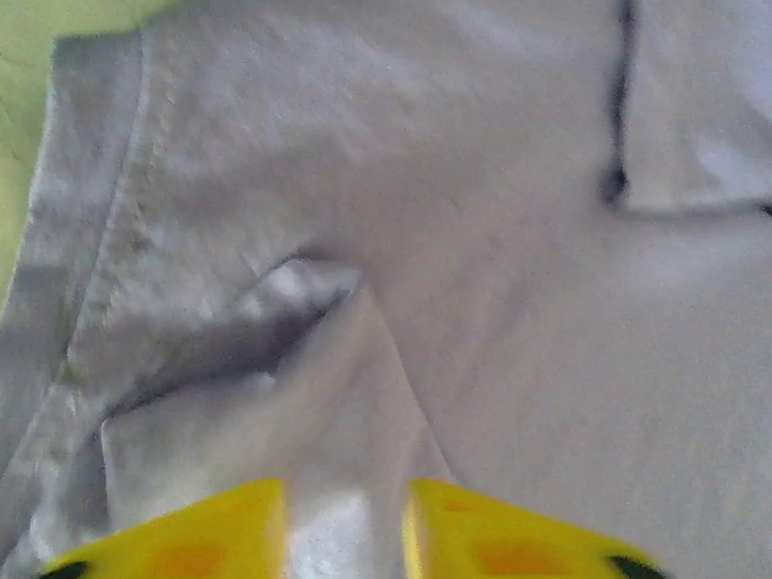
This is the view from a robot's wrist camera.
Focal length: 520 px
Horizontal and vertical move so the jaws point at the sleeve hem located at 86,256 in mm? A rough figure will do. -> left 60 millimetres, then up 31 millimetres
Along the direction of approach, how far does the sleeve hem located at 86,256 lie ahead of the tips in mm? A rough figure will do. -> about 45 millimetres
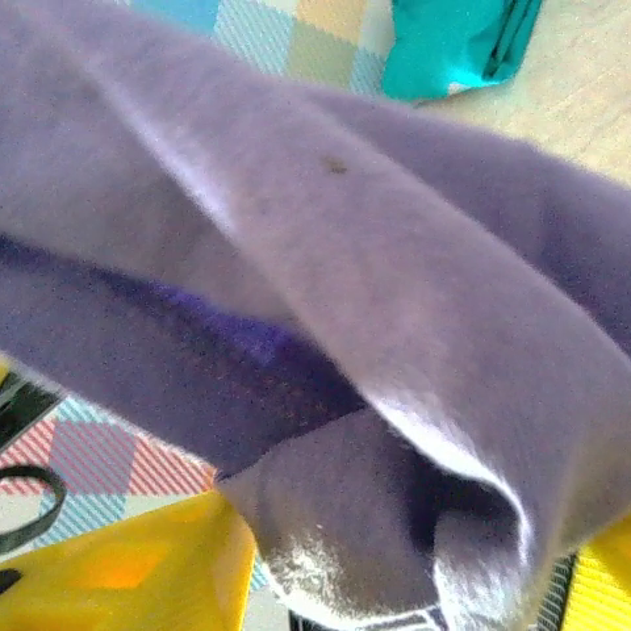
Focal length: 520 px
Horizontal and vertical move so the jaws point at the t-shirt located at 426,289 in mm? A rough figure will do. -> right 5 millimetres, then up 45 millimetres
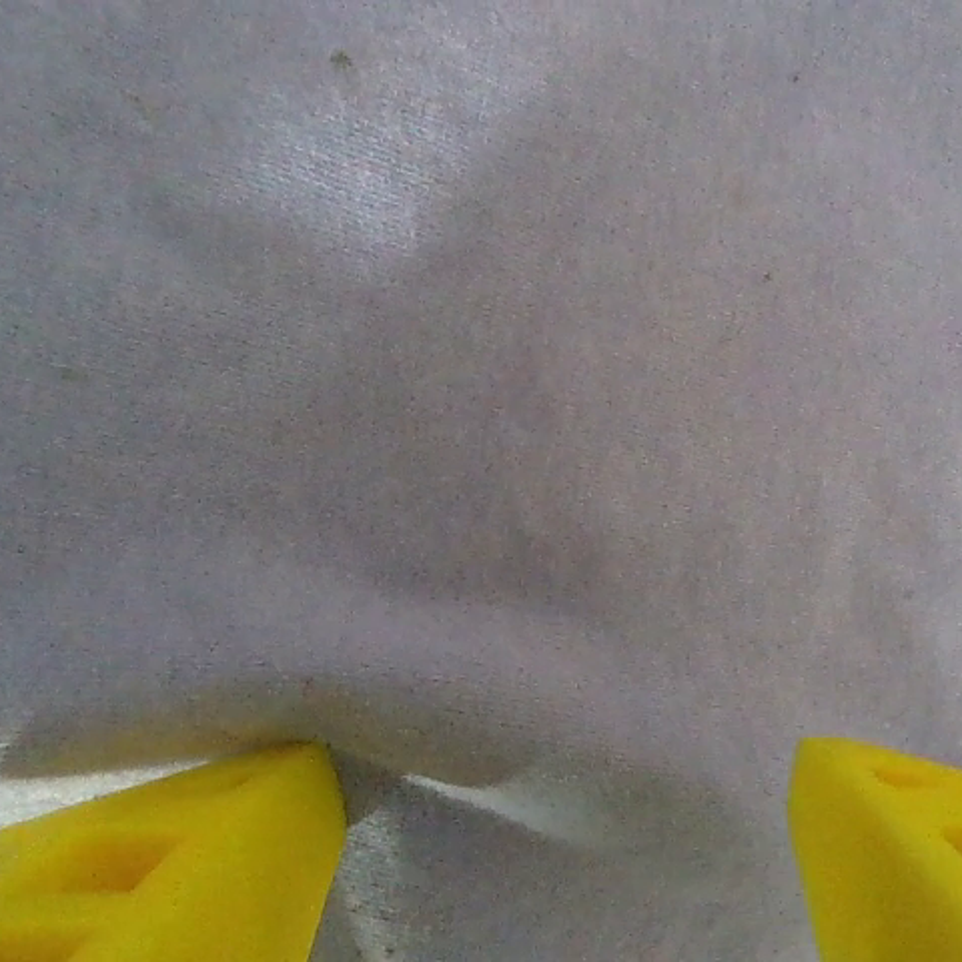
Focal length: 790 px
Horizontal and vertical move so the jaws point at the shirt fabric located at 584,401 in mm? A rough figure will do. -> right 3 millimetres, then up 38 millimetres
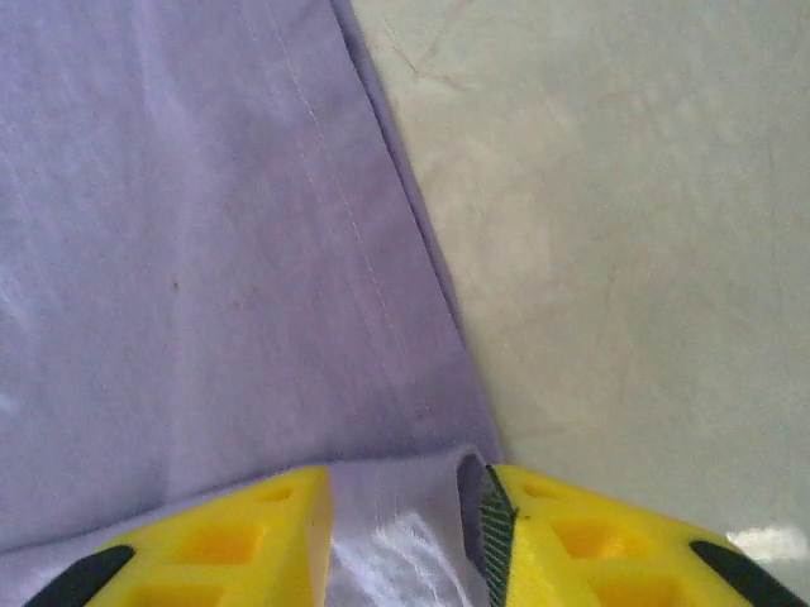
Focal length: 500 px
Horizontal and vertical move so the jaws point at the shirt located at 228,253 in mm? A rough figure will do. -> left 52 millimetres, then up 21 millimetres
